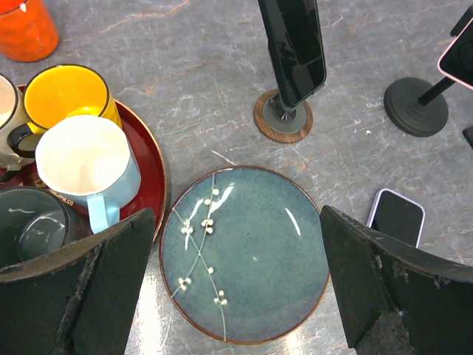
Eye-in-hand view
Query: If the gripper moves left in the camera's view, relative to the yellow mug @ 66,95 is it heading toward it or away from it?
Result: toward it
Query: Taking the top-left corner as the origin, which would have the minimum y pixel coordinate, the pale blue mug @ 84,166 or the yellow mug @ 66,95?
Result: the yellow mug
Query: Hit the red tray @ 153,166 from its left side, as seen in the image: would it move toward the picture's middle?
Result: yes
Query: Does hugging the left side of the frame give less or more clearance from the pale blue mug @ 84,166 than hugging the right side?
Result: less
